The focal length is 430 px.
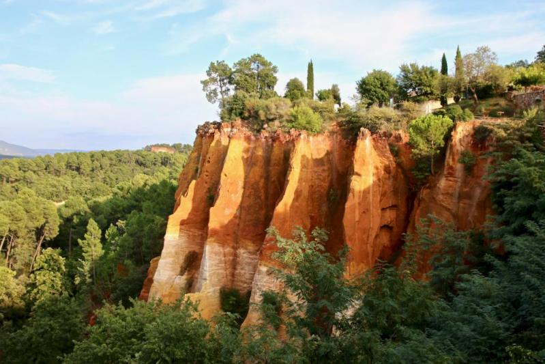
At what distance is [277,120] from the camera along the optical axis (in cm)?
2708

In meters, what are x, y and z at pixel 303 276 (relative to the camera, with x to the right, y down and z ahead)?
(0.81, 2.48, 11.40)

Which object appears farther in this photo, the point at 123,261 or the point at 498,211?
the point at 123,261

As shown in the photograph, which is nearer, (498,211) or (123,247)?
(498,211)

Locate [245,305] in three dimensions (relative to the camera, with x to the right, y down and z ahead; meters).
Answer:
(-1.28, 5.94, 20.80)

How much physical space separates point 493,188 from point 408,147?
4.86 m

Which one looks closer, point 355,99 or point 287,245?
point 287,245

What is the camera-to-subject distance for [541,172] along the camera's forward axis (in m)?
13.2

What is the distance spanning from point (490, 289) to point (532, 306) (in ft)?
3.39

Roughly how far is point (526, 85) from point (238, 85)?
21.6 m

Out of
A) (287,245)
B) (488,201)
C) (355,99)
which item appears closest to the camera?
(287,245)

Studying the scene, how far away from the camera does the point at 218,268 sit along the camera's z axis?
849 inches

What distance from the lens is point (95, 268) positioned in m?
37.1

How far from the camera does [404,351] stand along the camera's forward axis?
8.73m

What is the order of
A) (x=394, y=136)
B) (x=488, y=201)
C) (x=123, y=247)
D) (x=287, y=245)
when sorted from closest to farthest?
(x=287, y=245)
(x=488, y=201)
(x=394, y=136)
(x=123, y=247)

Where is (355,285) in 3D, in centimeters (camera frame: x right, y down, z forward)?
(224, 279, 1163)

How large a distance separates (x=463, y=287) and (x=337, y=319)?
3563 millimetres

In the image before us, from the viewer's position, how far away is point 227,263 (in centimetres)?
2169

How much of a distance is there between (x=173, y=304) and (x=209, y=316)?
9.95 feet

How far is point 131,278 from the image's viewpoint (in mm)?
29578

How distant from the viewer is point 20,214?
143ft

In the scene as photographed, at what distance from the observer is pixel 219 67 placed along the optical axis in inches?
1505

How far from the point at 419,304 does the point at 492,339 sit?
206cm
